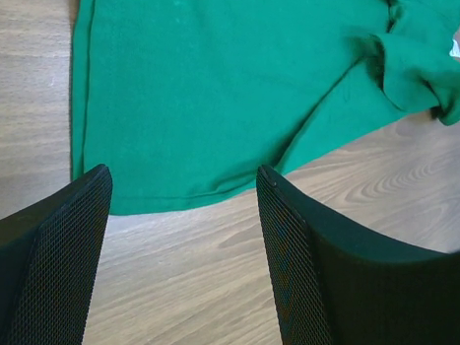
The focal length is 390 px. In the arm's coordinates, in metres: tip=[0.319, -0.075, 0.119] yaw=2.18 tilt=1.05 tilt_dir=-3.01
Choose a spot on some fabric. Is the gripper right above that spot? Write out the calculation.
Fabric: at (264, 23)
Where the gripper would land: (75, 149)
Gap right in the picture ≈ 0.169 m
Gap up in the picture ≈ 0.103 m
Picture right, in the arm's axes = (cos(yaw), sin(yaw)) = (cos(2.18), sin(2.18)) = (-0.572, 0.820)
Picture up, in the arm's axes = (-sin(yaw), cos(yaw)) = (-0.820, -0.572)
Move = gap right × picture right + gap up × picture up = 0.169 × (-0.572, 0.820) + 0.103 × (-0.820, -0.572) = (-0.181, 0.080) m
Target = tip + move = (0.319, -0.075) + (-0.181, 0.080) = (0.138, 0.005) m
Length of the move = √((-0.181)² + 0.080²) = 0.198 m
Lined up (within 0.02 m)? 0.198 ≥ 0.02, so no
